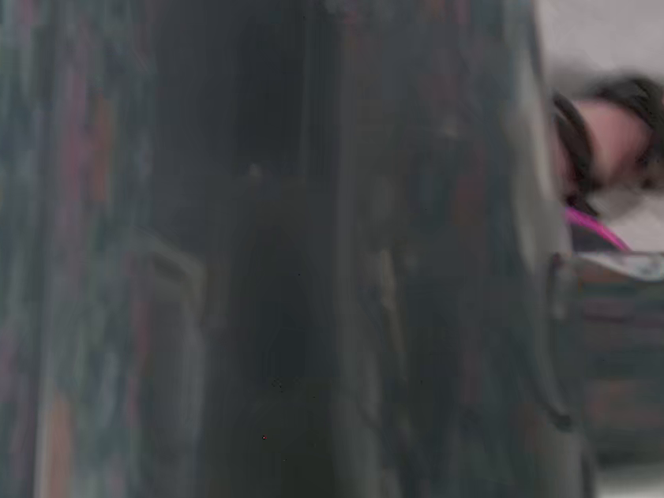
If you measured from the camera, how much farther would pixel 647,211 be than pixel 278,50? 8.1 in
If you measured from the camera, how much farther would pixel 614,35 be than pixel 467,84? 8.6 in
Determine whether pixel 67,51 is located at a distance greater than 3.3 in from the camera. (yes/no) no
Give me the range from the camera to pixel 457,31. 2.5 in
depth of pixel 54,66 2.2 in
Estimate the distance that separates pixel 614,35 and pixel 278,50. 11.4 in
